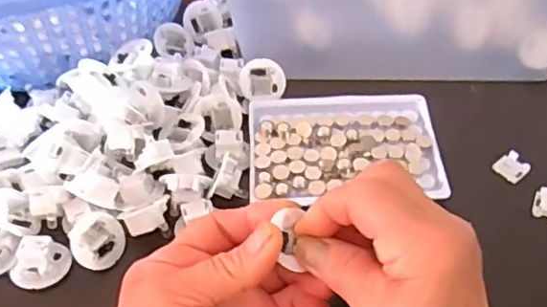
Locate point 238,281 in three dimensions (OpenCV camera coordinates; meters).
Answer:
(-0.016, 0.061, 0.289)

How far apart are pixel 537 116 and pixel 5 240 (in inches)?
14.74

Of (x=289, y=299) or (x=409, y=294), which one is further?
(x=289, y=299)

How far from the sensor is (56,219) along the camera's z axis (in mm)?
388

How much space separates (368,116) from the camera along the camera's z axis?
434 mm

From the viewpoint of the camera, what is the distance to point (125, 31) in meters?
0.454

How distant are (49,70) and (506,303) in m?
0.343

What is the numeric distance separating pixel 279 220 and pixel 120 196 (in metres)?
0.125

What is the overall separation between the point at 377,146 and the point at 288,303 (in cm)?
14.0

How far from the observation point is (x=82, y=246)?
0.365 meters

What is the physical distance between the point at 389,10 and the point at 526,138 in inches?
6.24

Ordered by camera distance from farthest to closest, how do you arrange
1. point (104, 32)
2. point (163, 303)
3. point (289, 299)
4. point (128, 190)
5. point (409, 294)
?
point (104, 32) → point (128, 190) → point (289, 299) → point (163, 303) → point (409, 294)

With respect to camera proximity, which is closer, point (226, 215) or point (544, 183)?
point (226, 215)

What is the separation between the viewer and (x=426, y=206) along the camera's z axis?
26.3cm

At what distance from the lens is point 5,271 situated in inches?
14.65

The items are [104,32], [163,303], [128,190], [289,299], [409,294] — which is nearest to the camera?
[409,294]

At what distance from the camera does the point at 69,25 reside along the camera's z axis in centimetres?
42.4

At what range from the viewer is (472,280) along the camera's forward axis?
0.250 meters

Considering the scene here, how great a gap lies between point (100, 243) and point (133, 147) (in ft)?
0.210

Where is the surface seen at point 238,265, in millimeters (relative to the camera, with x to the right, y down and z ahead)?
(-16, 53, 289)

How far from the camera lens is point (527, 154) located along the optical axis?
0.419 metres

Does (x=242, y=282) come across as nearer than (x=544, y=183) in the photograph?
Yes

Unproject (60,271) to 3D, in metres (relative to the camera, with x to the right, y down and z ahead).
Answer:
(-0.123, 0.069, 0.369)
